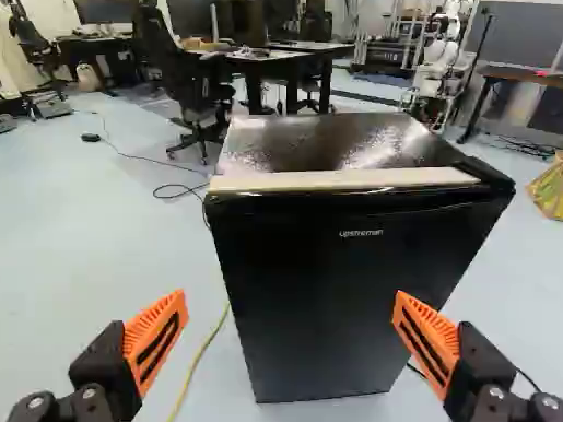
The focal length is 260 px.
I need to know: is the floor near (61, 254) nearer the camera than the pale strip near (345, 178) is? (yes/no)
no

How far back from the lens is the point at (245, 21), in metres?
Around 2.223 metres.

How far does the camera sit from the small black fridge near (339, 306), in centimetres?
Approximately 52.1 centimetres.

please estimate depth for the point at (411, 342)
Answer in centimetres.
14.5 centimetres, roughly.

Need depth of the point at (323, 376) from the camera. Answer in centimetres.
Its depth is about 71.5 centimetres.

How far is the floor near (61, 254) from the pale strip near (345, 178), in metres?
I'd say 1.721 metres.

